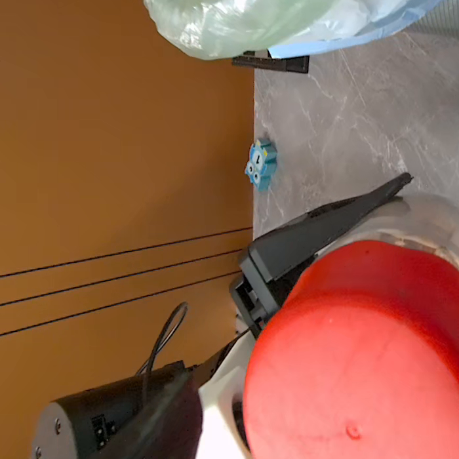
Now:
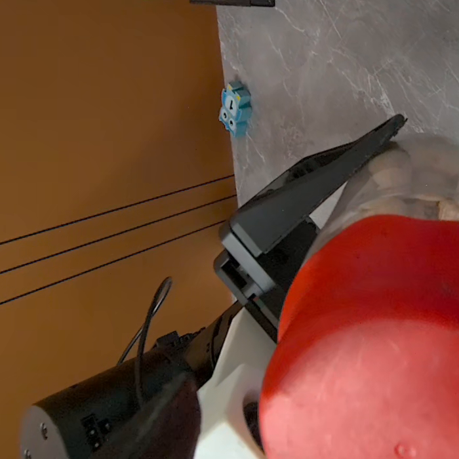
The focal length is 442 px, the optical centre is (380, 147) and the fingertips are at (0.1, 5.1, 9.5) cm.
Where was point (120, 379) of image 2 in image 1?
[134, 391]
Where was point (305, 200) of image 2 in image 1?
[315, 238]
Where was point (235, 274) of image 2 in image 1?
[246, 297]
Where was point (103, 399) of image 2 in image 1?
[113, 405]
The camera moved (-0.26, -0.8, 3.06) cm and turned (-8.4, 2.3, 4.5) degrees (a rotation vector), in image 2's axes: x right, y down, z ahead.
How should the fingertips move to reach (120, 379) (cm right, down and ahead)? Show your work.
In image 1: (134, 391)
Lens distortion: small
Without the rotation = (134, 391) rotated by (8.4, -2.3, -4.5) degrees = (145, 334)
Shift in y = 334 − 379 = -45 px
Pixels from centre = 334 − 147 = 187 px
Depth = (focal length × move down − pixels from centre × move ahead) ÷ shift = (442 × (-0.8) − 187 × 3.06) ÷ (-45) = (-353.6 − 572.22) ÷ (-45) = -925.82 ÷ (-45) = 20.6 cm
Right of the camera ≈ -12.1 cm
Down from the camera ≈ 10.1 cm
From the fingertips = (right, down, depth) − fingertips = (-12.1, 10.1, 20.6) − (0.1, 5.1, 9.5) = (-12.2, 5.0, 11.1) cm
If I closed now, would that point be between the fingertips? no
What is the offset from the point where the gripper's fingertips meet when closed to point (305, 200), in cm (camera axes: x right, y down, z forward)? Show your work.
In image 1: (315, 238)
Lens distortion: small, but non-square pixels can throw off triangulation
Depth ≈ 19.1 cm
Right of the camera = (x − centre x) × depth ÷ focal length = (305 − 380) × 19.1 ÷ 442 = -3.2 cm
Down from the camera = (y − centre y) × depth ÷ focal length = (200 − 147) × 19.1 ÷ 442 = 2.3 cm
From the fingertips = (right, down, depth) − fingertips = (-3.2, 2.3, 19.1) − (0.1, 5.1, 9.5) = (-3.3, -2.8, 9.6) cm
If I closed now, would that point be between the fingertips? no
